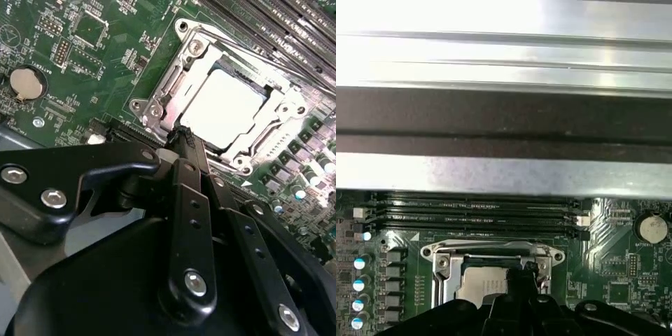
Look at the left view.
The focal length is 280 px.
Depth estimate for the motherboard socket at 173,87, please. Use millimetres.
Around 173 millimetres.
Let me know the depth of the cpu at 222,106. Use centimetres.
Around 17.7 centimetres.
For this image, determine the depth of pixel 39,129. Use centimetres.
Around 19.6 centimetres.
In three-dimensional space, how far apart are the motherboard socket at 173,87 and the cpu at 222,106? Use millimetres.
Around 34 millimetres.
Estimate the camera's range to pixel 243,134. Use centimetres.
Around 18.9 centimetres.
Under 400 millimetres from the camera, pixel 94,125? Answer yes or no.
Yes.
